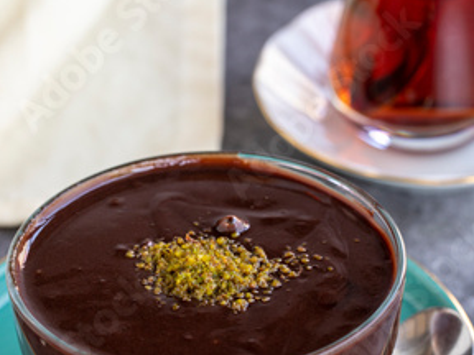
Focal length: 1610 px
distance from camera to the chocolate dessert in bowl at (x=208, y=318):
42 centimetres
